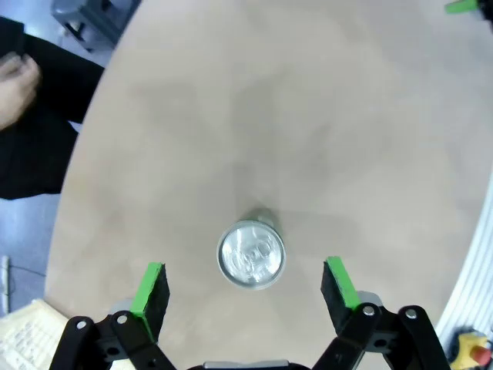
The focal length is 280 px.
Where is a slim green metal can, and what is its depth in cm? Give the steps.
Position in the image: (251, 255)
Edges: (241, 219), (260, 287)
Size in the image = √((260 − 241)² + (287 − 219)²) = 71 px
Physical size ≈ 5.5 cm
Distance = focal length × physical size / size in the image = 280 × 5.5 / 71 = 21.7 cm
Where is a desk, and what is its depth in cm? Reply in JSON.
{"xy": [323, 116], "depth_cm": 32.8}
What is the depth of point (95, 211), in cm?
35.7
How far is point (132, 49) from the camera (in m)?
0.351
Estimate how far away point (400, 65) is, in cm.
31.6
